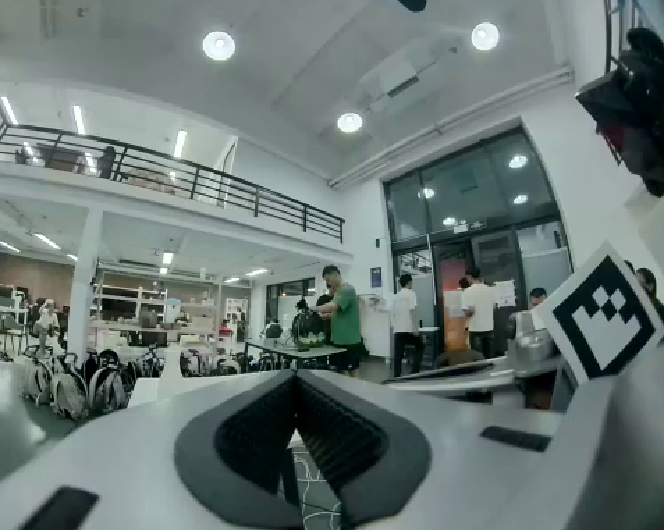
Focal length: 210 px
Can you tell how far point (344, 98) is from the camera? Tell me briefly. Answer: Around 3.89 meters.
Pick the nearer of point (422, 248) and point (482, 270). Tell me briefly. Answer: Closer: point (482, 270)
Please compute the straight-line distance between point (404, 228) and point (228, 356). Tell me briefly. Answer: About 4.46 meters apart.
Distance of point (397, 134) relative to point (422, 248)? Tell me briefly. Answer: approx 2.67 meters
Let me know the depth of point (228, 356). Tell me briefly. Answer: Close to 2.66 meters.
